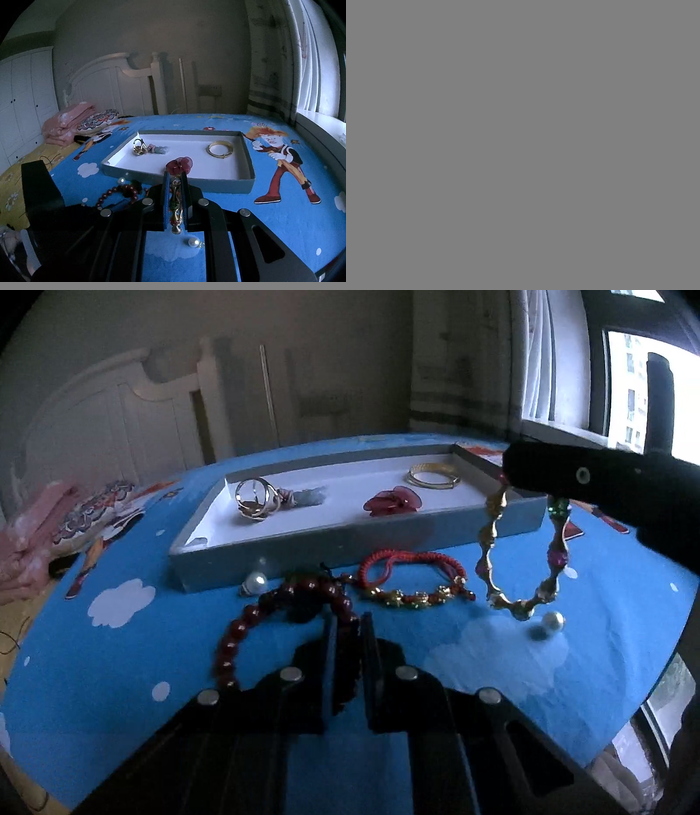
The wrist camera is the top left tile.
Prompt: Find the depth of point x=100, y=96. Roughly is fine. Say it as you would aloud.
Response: one hundred seventeen centimetres

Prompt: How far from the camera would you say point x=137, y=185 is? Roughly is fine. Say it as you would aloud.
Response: twenty-three centimetres

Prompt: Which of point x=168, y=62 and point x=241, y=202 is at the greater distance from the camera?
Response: point x=168, y=62

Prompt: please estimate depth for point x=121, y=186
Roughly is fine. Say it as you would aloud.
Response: twenty-three centimetres

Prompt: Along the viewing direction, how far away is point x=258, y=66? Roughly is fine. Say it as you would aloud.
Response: fifty-three centimetres

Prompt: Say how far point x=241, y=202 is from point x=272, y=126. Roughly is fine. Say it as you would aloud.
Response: thirty-seven centimetres

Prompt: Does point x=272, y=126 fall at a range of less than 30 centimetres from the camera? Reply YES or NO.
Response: NO

